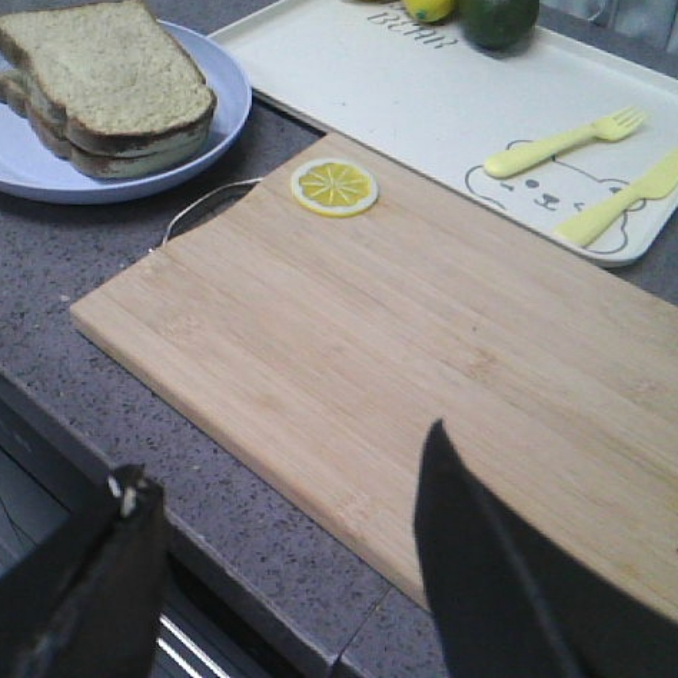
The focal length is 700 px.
Question: In the wrist-mounted camera's picture, how far above or below the tool's aim does the bread at (106, 85) appear? Give it in cm.
Answer: up 5.2 cm

Question: Do we move right or left to line up with the bread at (106, 85)?
Answer: left

